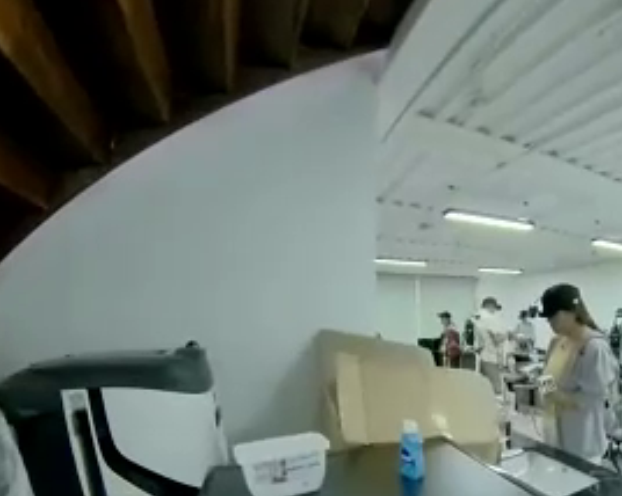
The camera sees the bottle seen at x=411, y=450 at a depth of 0.57 metres.
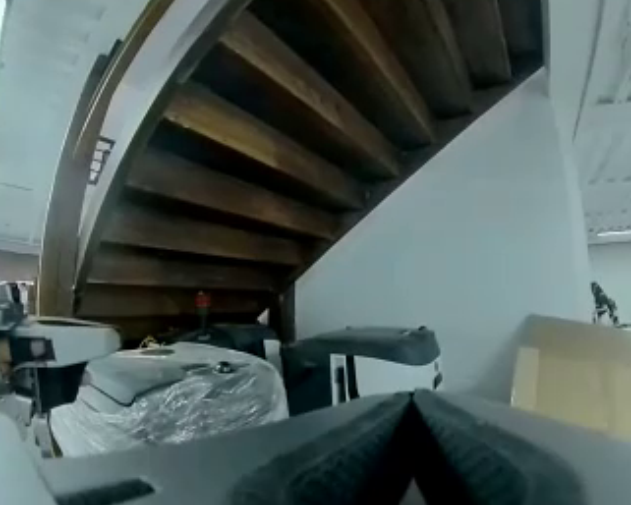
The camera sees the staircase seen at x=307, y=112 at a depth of 1.05 metres.
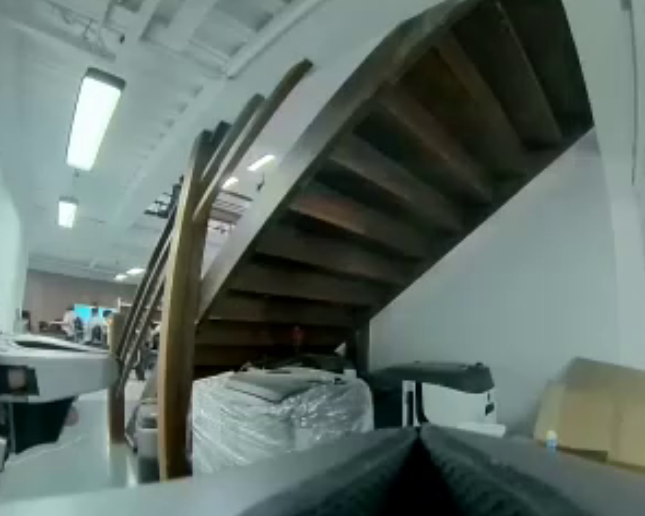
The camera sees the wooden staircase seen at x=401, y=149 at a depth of 1.41 metres.
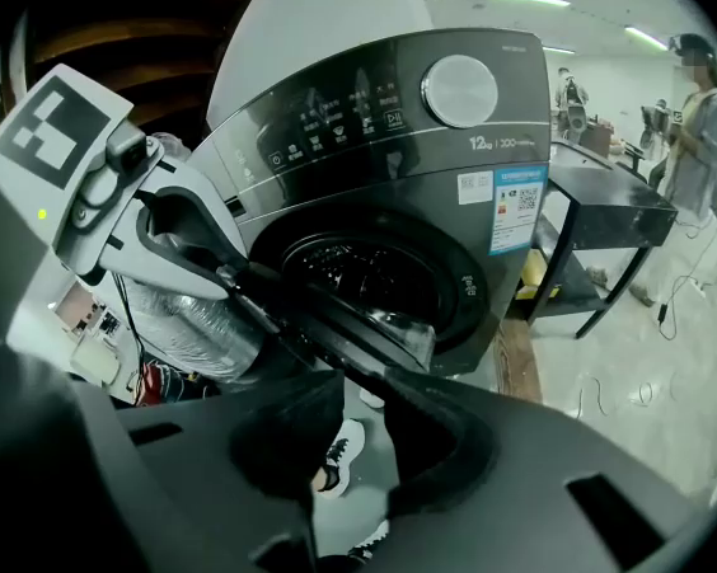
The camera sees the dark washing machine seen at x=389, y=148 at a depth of 0.16 metres.
